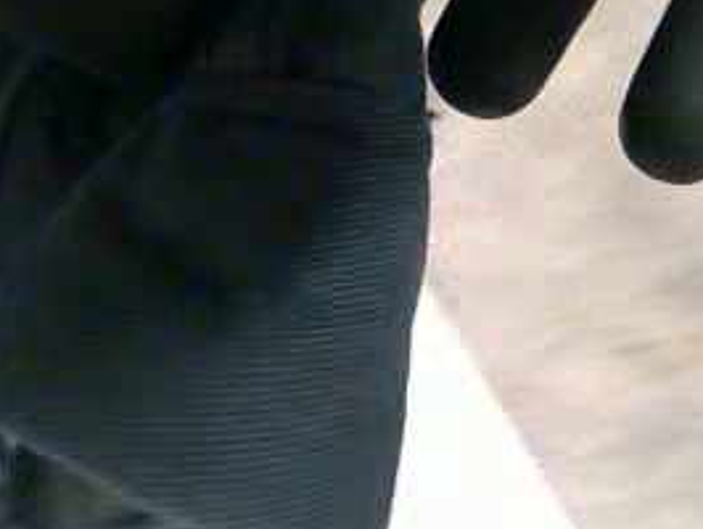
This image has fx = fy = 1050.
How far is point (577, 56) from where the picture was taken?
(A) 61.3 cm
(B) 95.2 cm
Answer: (A) 61.3 cm
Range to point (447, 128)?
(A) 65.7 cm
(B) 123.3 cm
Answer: (A) 65.7 cm
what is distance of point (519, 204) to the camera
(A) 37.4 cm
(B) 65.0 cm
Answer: (B) 65.0 cm
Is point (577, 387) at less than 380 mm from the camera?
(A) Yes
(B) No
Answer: (B) No
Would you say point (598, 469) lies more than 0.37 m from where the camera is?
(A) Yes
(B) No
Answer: (A) Yes
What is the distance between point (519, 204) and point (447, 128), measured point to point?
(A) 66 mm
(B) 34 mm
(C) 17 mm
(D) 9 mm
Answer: (A) 66 mm
